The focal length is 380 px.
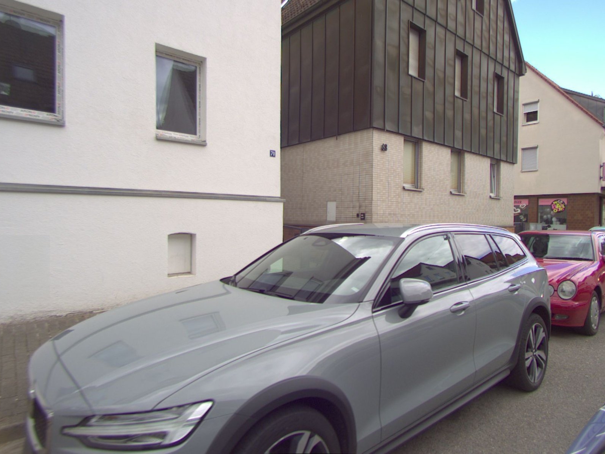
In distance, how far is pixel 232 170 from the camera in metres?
6.53

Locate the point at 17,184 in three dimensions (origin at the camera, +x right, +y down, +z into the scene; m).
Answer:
(-3.48, -0.50, 4.66)

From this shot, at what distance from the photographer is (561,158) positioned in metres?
22.5

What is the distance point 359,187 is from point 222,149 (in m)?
3.89

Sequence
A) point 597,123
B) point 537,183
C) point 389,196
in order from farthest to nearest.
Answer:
1. point 537,183
2. point 597,123
3. point 389,196

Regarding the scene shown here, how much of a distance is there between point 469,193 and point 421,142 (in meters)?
2.79

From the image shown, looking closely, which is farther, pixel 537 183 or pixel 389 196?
pixel 537 183

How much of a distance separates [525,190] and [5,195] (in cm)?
2663

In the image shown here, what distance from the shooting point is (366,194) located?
8926 mm

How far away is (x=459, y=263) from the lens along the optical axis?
3.83m

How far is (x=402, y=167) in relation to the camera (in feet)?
31.0

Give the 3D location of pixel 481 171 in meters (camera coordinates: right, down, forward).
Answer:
(5.84, -1.73, 12.08)

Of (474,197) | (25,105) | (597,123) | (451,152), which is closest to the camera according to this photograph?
(25,105)

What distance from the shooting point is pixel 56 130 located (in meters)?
4.93

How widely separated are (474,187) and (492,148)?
165cm

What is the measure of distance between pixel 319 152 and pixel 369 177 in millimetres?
1986

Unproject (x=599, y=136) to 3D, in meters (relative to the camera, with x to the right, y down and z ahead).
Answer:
(16.94, -4.94, 21.02)

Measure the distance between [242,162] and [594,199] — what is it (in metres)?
23.2

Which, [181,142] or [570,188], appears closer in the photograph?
[181,142]

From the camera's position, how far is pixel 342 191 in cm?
953

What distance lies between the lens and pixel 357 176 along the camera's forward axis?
361 inches

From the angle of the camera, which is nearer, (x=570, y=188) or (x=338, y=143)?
(x=338, y=143)

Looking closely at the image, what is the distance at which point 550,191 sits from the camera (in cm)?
2297
